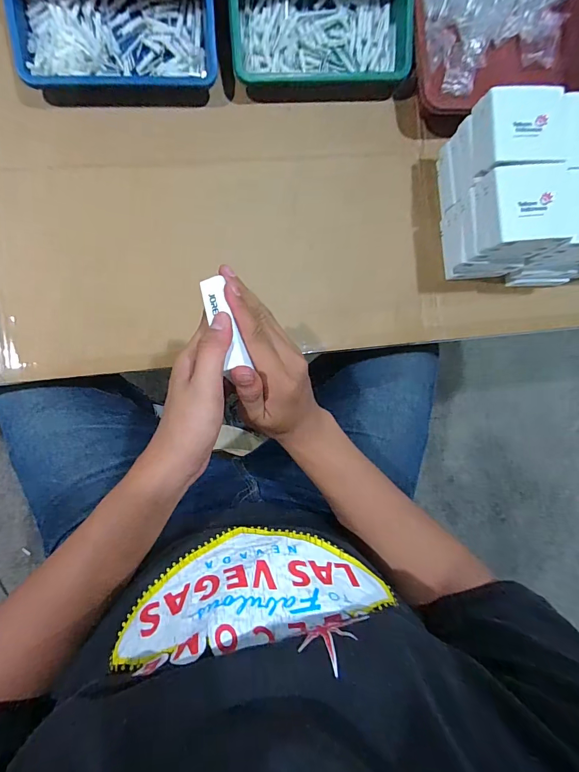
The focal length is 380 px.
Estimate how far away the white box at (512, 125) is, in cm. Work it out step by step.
Edges: (472, 131), (564, 131)
Real size ≈ 10.8 cm
Apparent size = 564 − 472 = 92 px
Depth = focal length × real size ÷ apparent size = 380 × 10.8 ÷ 92 = 44.6 cm
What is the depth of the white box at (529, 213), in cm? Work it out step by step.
Edges: (474, 209), (571, 209)
Real size ≈ 11.4 cm
Apparent size = 571 − 474 = 97 px
Depth = focal length × real size ÷ apparent size = 380 × 11.4 ÷ 97 = 44.7 cm
